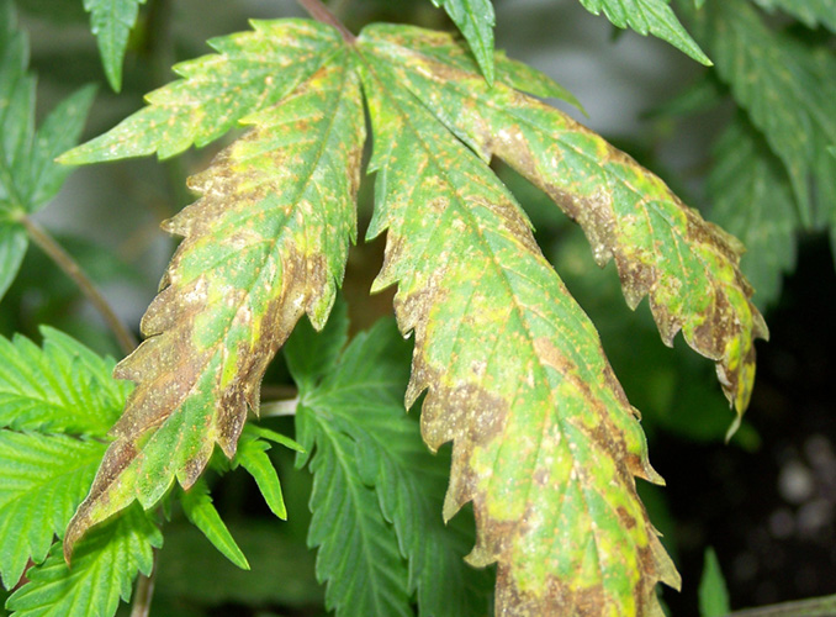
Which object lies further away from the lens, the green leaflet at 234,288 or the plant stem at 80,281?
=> The plant stem.
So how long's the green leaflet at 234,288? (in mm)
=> 88 mm.
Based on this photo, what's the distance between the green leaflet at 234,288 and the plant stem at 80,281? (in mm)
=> 79 mm.
